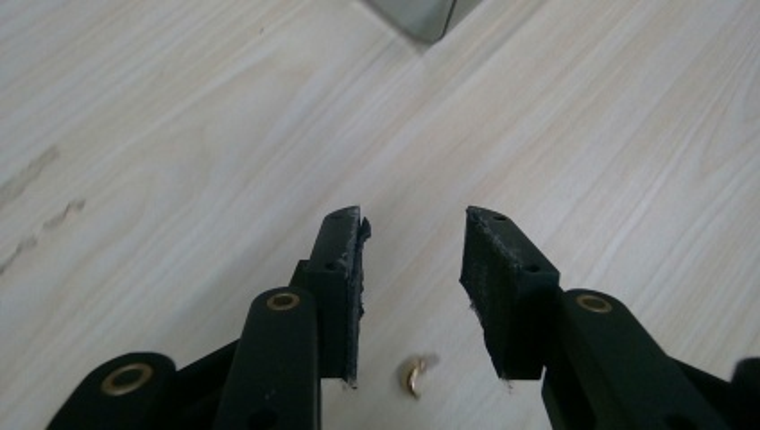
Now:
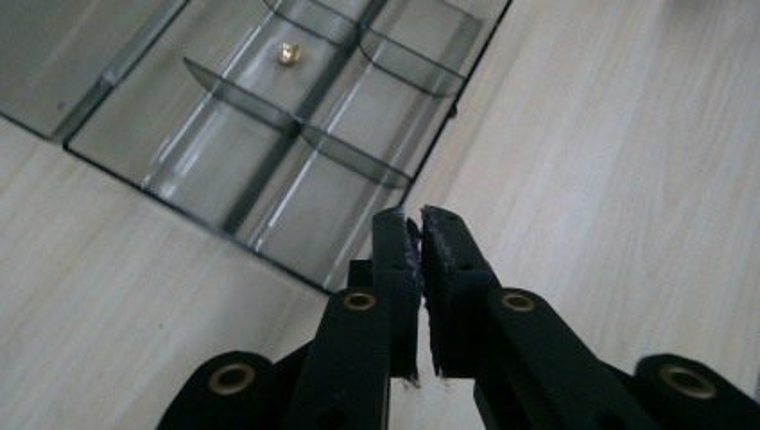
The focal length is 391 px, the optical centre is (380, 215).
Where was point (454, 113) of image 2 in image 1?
out of view
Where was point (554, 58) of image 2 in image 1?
out of view
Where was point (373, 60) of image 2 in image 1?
out of view
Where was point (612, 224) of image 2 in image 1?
[720, 62]
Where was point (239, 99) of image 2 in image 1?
out of view
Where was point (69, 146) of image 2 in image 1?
out of view
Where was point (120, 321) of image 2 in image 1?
[229, 17]
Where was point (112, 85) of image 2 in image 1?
out of view
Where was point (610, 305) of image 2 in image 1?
[700, 132]
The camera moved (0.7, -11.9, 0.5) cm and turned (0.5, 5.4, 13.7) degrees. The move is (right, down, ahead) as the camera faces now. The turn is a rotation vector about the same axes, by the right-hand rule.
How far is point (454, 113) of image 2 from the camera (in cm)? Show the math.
In image 1: out of view, so can't triangulate
Depth ≈ 21.3 cm
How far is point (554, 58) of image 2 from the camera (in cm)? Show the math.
In image 1: out of view, so can't triangulate
Depth ≈ 23.1 cm
